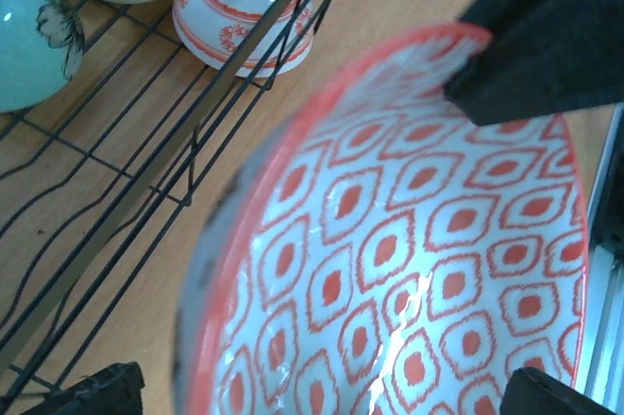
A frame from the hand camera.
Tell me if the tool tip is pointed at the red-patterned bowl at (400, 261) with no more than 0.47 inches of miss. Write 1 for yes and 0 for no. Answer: 0
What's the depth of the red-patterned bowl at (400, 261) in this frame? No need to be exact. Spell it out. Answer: five inches
